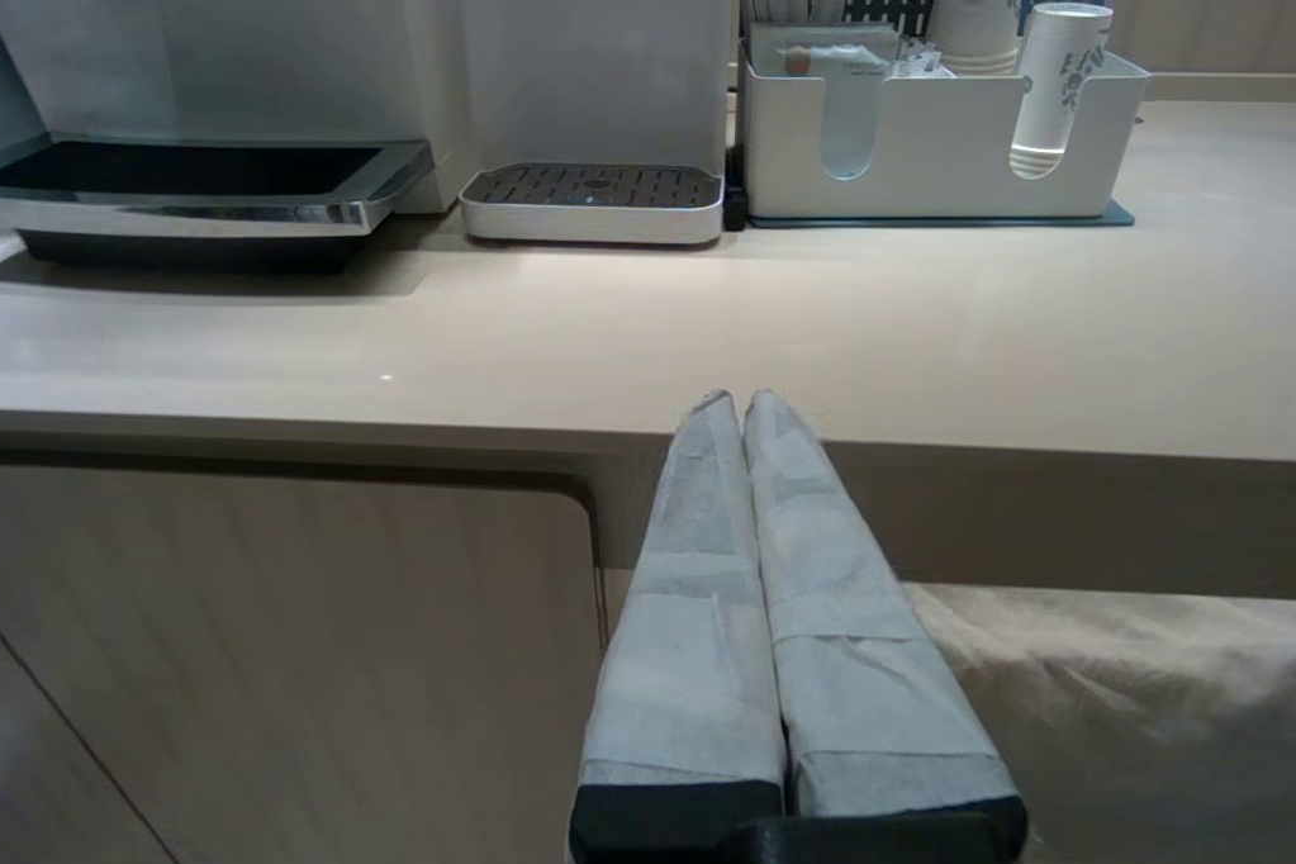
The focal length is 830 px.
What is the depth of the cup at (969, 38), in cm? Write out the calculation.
True size ≈ 6.3 cm
Edges: (929, 38), (1016, 38)
Apparent size = 1016 − 929 = 87 px
Depth = focal length × true size / apparent size = 830 × 6.3 / 87 = 60.1 cm
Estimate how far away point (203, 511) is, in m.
0.449
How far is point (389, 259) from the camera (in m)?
0.564
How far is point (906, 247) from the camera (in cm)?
57.8
